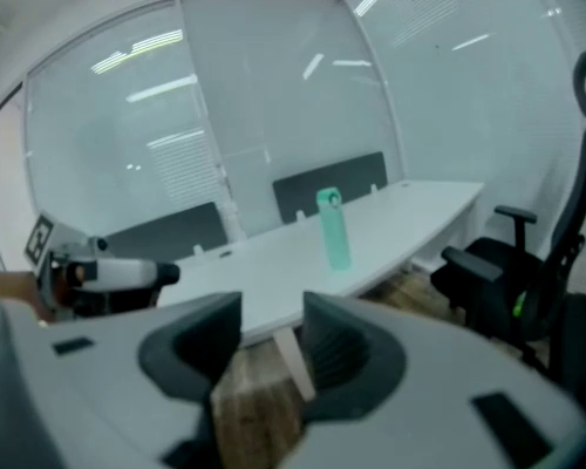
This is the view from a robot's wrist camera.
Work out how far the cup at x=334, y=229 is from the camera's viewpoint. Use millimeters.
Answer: ~460mm
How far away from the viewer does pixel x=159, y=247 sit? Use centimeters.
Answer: ~76.1cm
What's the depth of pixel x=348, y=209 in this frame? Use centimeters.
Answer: ~95.9cm
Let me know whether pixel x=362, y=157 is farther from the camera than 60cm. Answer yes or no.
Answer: Yes
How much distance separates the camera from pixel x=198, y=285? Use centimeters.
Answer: ~58.7cm
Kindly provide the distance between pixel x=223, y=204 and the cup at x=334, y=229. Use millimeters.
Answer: ~623mm
